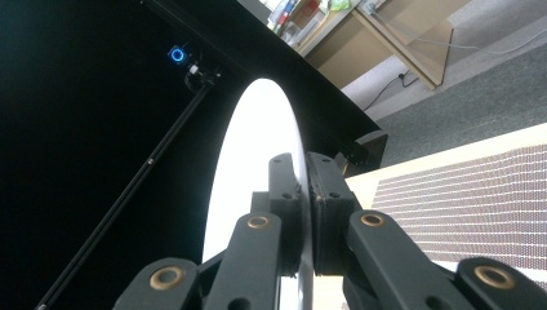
Operator: Estimate the distance from the camera to the spot at x=453, y=18. Use m.
Robot: 1.87 m
Operator: Is the spot at x=390, y=237 or is the spot at x=107, y=230 the farther one from the camera?
Robot: The spot at x=107, y=230
Operator: The spot at x=114, y=97 — depth (m)?
Robot: 1.26 m
Operator: Say the depth of the spot at x=467, y=101. Use m.
Robot: 1.34 m
Operator: Determine the distance from the spot at x=114, y=97 to the spot at x=467, y=101. Use m.
Robot: 1.66 m
